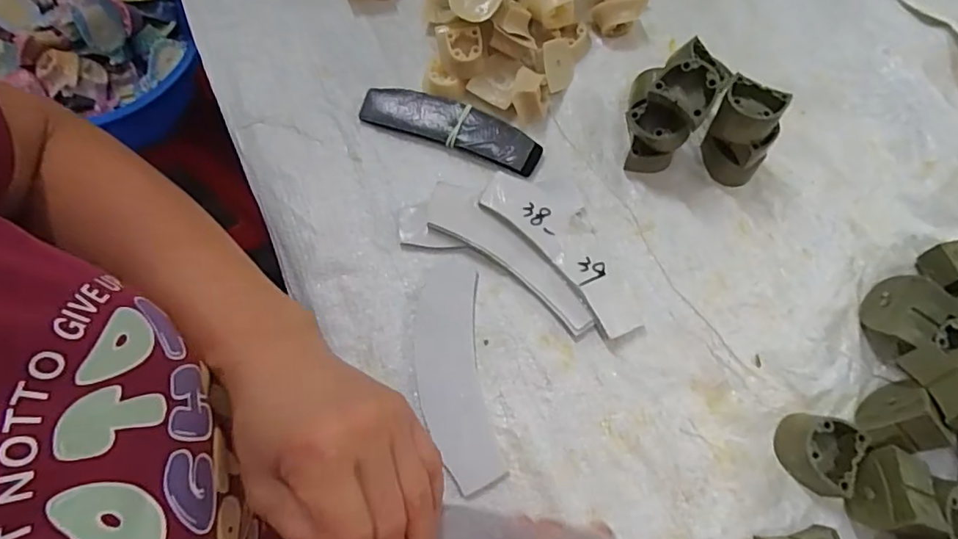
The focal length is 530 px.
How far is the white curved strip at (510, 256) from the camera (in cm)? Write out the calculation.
Edge pixels: (431, 195), (594, 319)
Physical size ~ 15.7 cm
Apparent size = sqrt((594 - 431)**2 + (319 - 195)**2) = 205 px
Depth = focal length * physical size / apparent size = 530 * 15.7 / 205 = 40.6 cm
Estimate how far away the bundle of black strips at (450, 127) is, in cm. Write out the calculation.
Edge pixels: (365, 95), (541, 156)
Physical size ~ 16.2 cm
Apparent size = sqrt((541 - 365)**2 + (156 - 95)**2) = 186 px
Depth = focal length * physical size / apparent size = 530 * 16.2 / 186 = 46.2 cm
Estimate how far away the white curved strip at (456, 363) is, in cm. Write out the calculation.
Edge pixels: (437, 263), (473, 497)
Physical size ~ 17.0 cm
Apparent size = sqrt((473 - 437)**2 + (497 - 263)**2) = 237 px
Depth = focal length * physical size / apparent size = 530 * 17.0 / 237 = 38.0 cm
